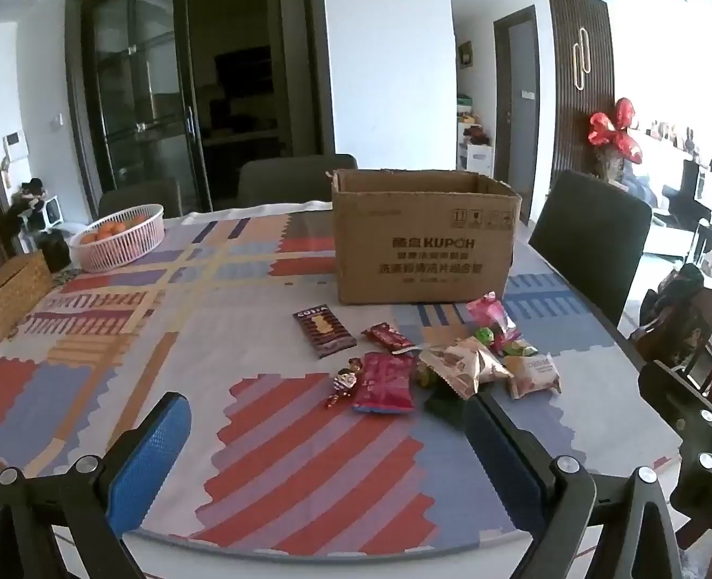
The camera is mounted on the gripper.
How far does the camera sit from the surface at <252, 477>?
About 22.9 cm

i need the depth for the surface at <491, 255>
About 39.9 cm

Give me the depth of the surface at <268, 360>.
About 35.2 cm

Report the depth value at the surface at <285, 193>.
About 95.1 cm

